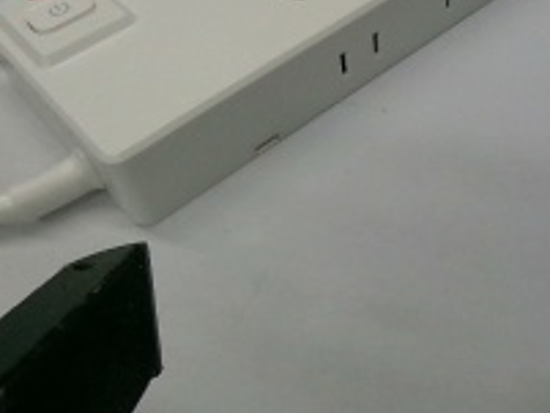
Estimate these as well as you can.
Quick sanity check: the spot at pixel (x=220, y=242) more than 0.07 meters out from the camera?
yes
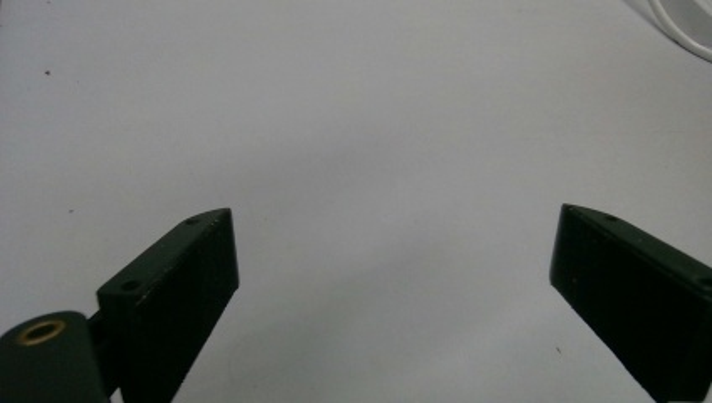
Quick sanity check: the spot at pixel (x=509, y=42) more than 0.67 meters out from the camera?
no
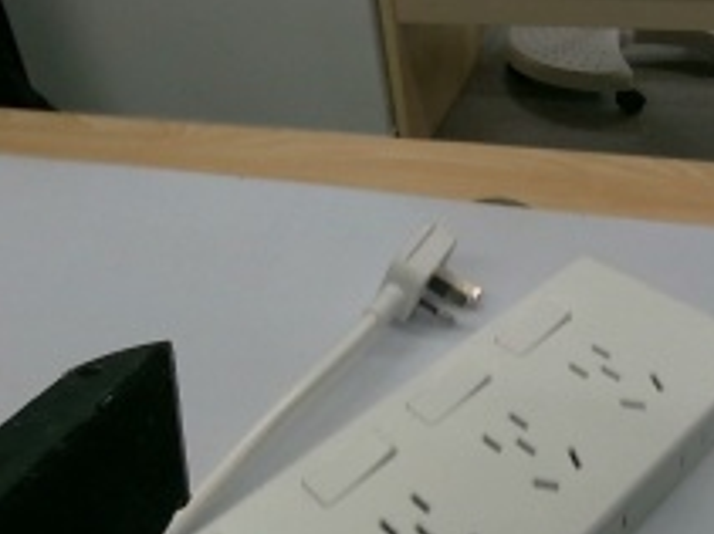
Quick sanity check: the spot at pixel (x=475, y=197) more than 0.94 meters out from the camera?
no
